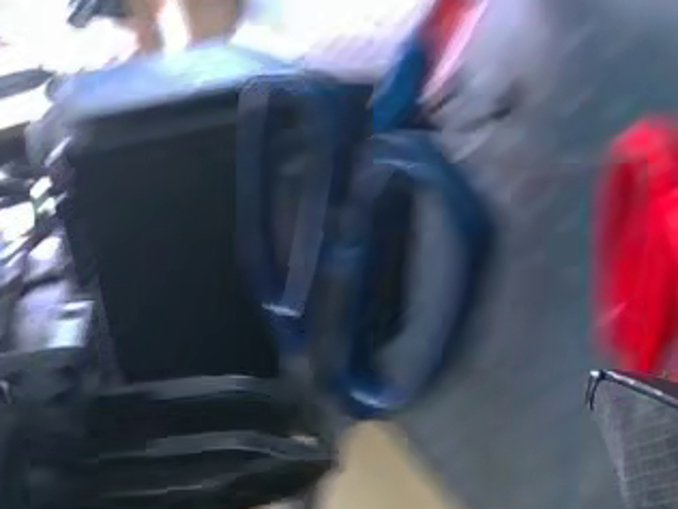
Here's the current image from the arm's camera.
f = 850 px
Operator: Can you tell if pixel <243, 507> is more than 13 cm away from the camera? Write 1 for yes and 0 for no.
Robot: 1
